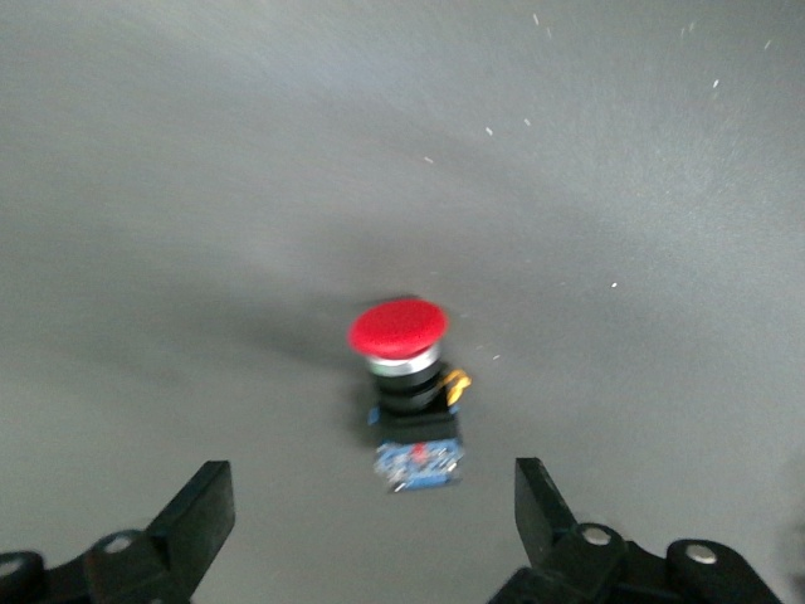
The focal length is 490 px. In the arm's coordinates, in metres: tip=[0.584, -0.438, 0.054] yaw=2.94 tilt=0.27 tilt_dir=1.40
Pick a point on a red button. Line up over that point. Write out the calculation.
Red button: at (405, 384)
Going straight down, the gripper lands at: (380, 425)
Offset right in the image ≈ 0.010 m
Offset up in the image ≈ 0.020 m
Image right, in the arm's axes = (cos(yaw), sin(yaw)) = (cos(2.94), sin(2.94)) = (-0.980, 0.200)
Image up, in the arm's axes = (-sin(yaw), cos(yaw)) = (-0.200, -0.980)
Move = offset right · image right + offset up · image up = 0.010 · (-0.980, 0.200) + 0.020 · (-0.200, -0.980) = (-0.014, -0.018) m
Goal = tip + move = (0.584, -0.438) + (-0.014, -0.018) = (0.570, -0.456) m
Length of the move = √((-0.014)² + (-0.018)²) = 0.023 m
Lined up before moving (within 0.02 m)? 0.023 ≥ 0.02, so no
